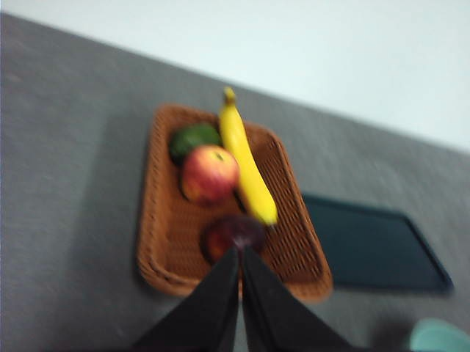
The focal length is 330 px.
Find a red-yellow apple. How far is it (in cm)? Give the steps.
Pixel: (211, 171)
Edges: (210, 145), (210, 204)
Size in the image = 204 - 145 = 59 px
Real size ≈ 7.1 cm
Depth = focal length · real size / size in the image = 330 · 7.1 / 59 = 39.7 cm
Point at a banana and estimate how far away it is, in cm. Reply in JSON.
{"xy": [253, 192], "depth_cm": 42.1}
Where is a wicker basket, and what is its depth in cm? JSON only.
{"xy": [173, 265], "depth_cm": 34.4}
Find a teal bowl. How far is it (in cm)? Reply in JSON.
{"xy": [433, 334], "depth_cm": 36.8}
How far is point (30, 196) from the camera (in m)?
0.350
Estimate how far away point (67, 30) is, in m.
0.640
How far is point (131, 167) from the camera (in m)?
0.435
